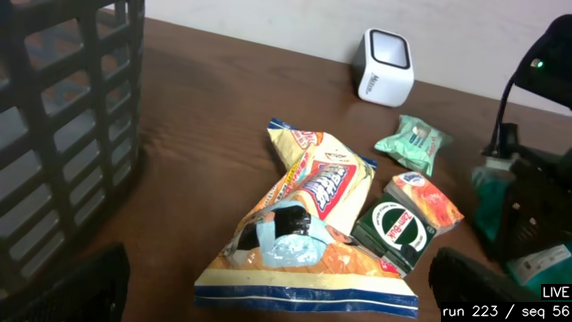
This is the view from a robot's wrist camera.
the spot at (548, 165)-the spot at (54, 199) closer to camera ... The spot at (54, 199).
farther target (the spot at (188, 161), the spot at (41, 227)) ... The spot at (188, 161).
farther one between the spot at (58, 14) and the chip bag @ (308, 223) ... The chip bag @ (308, 223).
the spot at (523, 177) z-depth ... 26 cm.
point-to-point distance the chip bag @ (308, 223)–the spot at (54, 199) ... 14 cm.
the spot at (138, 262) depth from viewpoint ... 22 cm.
